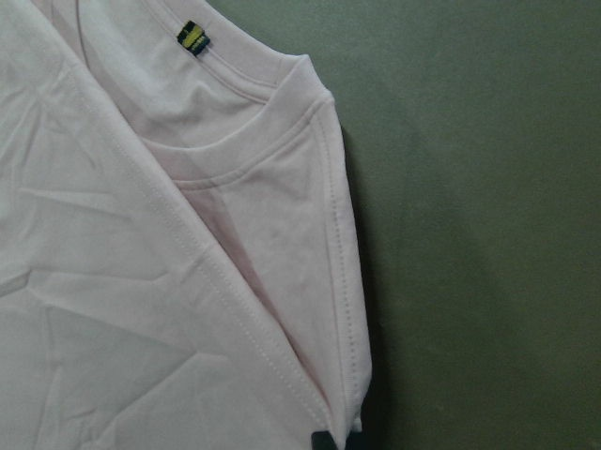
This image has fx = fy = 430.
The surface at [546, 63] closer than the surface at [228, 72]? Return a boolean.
true
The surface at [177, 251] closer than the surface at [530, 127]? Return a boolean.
false
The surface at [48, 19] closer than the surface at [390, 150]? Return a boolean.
false
